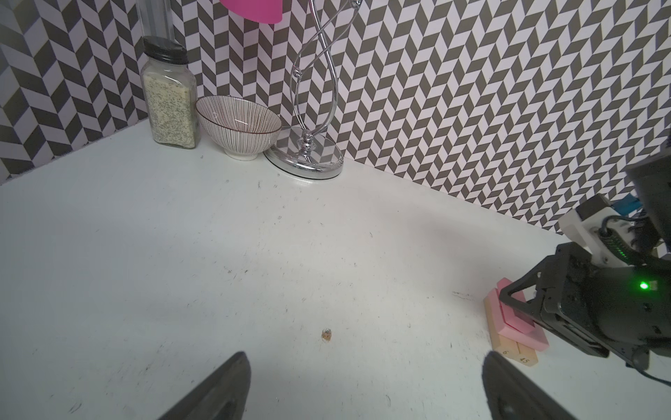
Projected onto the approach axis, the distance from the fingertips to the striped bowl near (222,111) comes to 36.0 centimetres.
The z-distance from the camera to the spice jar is 29.1 centimetres.
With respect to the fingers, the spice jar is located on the left.
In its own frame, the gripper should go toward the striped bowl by 21.9 centimetres to the left and 7.5 centimetres up.
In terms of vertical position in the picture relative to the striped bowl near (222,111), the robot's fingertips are further down.
